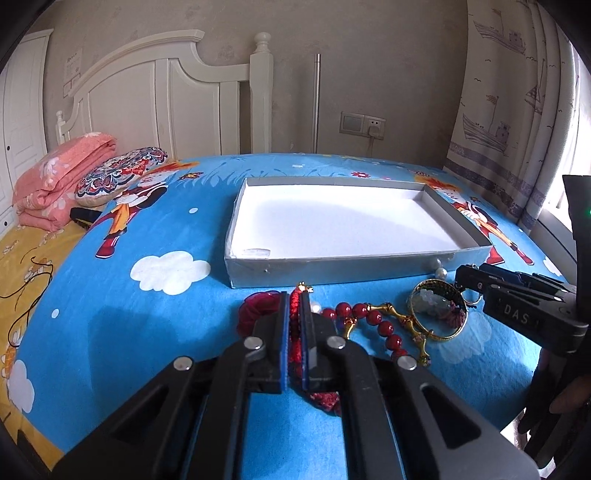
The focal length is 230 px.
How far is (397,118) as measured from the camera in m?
0.72

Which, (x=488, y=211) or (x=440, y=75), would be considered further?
(x=440, y=75)

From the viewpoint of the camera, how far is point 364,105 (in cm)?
71.3

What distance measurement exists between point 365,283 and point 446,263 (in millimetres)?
93

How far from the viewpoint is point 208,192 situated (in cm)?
33.1

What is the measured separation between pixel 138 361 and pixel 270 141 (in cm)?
83.7

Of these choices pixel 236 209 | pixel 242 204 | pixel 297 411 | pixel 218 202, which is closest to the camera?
pixel 297 411

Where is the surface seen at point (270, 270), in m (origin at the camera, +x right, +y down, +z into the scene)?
(-0.019, 0.021, 0.172)

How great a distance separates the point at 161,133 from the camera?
2.603 ft

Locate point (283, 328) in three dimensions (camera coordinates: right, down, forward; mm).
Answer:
(-4, 31, 79)

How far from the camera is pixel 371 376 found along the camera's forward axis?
5.3cm

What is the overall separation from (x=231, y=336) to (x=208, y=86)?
0.90 m

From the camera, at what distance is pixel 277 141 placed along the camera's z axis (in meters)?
0.83

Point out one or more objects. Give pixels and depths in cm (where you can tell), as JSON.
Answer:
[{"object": "folded pink quilt", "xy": [60, 177]}, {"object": "patterned cushion", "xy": [122, 175], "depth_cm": 49.7}, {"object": "blue bedspread", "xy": [155, 333], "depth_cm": 13.9}, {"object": "bead bracelet", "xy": [372, 319]}]

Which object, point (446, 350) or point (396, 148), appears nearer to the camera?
point (446, 350)

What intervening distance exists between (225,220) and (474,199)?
522 mm

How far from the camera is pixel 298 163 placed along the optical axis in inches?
17.99

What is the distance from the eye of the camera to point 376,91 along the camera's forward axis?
672 millimetres
